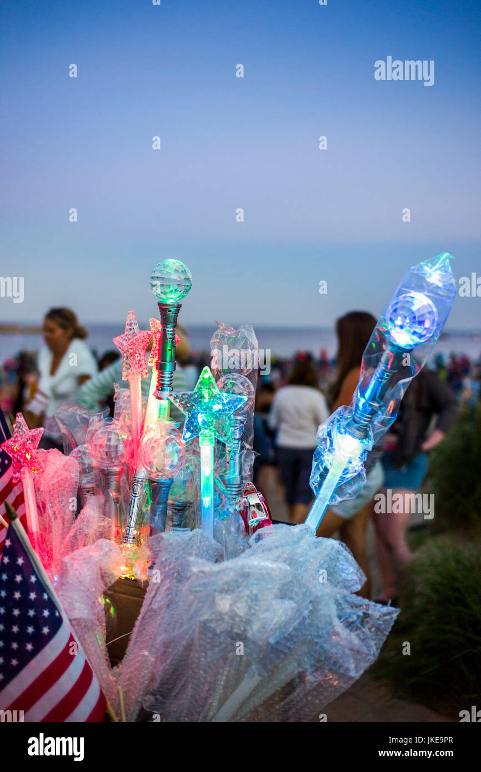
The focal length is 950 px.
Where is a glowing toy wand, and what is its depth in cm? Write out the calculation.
Location: (382, 382)
Endpoints: (308, 524), (445, 252)
Apparent size = √((445 − 308)² + (524 − 252)²) = 305 px
Actual size ≈ 35.5 cm
Depth = focal length × actual size / apparent size = 950 × 35.5 / 305 = 110.6 cm
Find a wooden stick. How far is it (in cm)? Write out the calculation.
Location: (41, 574)
Endpoints: (5, 502), (117, 720)
Apparent size = √((117 − 5)² + (720 − 502)²) = 245 px
Actual size ≈ 26.9 cm
Depth = focal length × actual size / apparent size = 950 × 26.9 / 245 = 104.3 cm
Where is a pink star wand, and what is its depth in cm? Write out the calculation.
Location: (134, 373)
Endpoints: (132, 311), (135, 465)
Apparent size = √((135 − 132)² + (465 − 311)²) = 154 px
Actual size ≈ 19.9 cm
Depth = focal length × actual size / apparent size = 950 × 19.9 / 154 = 122.8 cm
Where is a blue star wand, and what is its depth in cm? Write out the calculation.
Location: (207, 427)
Endpoints: (207, 367), (211, 536)
Apparent size = √((211 − 207)² + (536 − 367)²) = 169 px
Actual size ≈ 20.3 cm
Depth = focal length × actual size / apparent size = 950 × 20.3 / 169 = 114.1 cm
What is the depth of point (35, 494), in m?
1.25
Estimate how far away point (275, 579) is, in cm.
104.0
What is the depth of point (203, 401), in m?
1.14
